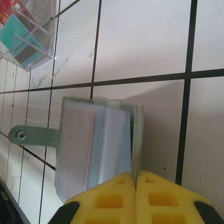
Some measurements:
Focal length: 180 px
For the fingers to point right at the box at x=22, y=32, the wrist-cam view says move up.
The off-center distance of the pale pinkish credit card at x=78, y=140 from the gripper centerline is 4.6 centimeters to the left.
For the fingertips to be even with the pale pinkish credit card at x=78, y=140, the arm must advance 5.7 centimeters.
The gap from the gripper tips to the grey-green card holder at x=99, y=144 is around 4.7 centimeters.
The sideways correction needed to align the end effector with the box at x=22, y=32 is 14.1 centimeters to the left.
